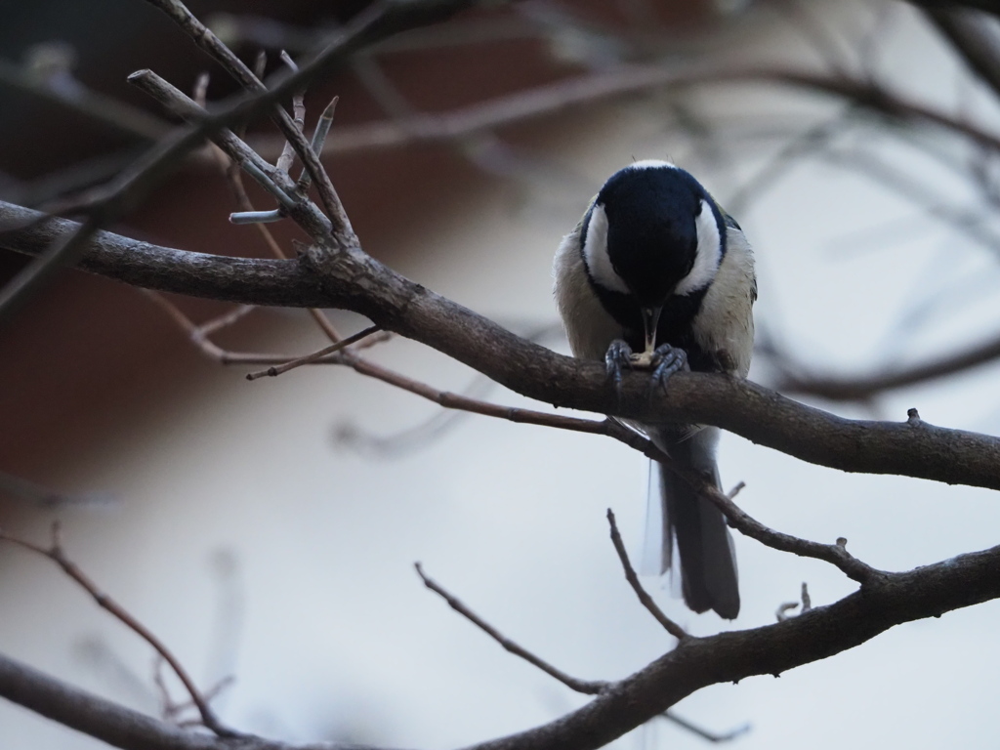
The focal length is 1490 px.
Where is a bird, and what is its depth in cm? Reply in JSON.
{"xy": [665, 327], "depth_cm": 45.2}
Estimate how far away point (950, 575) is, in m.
0.336
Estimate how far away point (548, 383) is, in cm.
34.5
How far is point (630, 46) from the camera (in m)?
0.538
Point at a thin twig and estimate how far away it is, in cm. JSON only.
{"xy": [509, 643], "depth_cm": 36.5}
